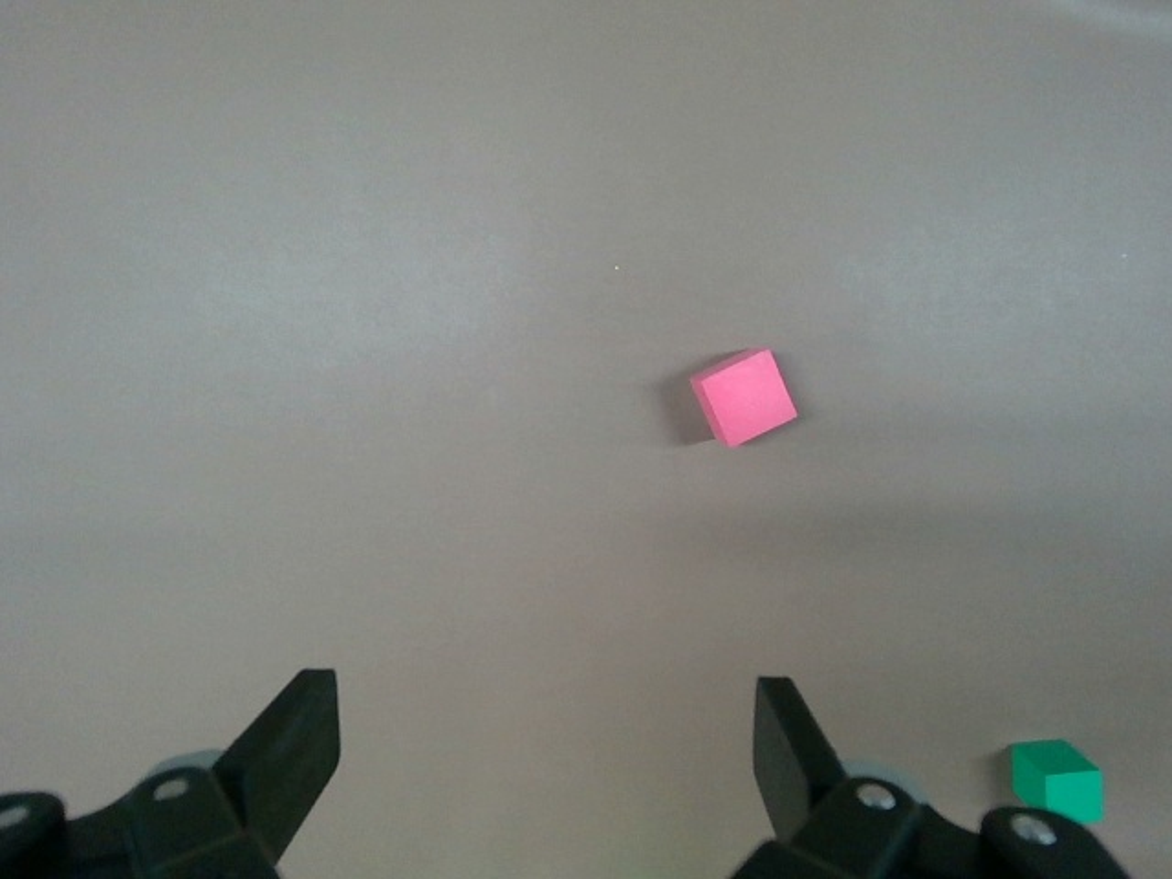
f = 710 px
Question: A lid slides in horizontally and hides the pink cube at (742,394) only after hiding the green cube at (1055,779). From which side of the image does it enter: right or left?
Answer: Right

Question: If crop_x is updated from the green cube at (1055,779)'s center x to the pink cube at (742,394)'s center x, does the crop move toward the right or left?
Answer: Left

